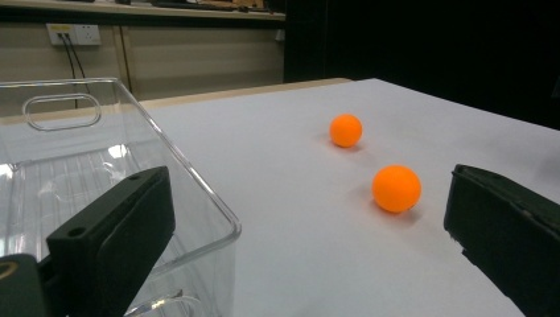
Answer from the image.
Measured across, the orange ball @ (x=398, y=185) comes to 38 mm.
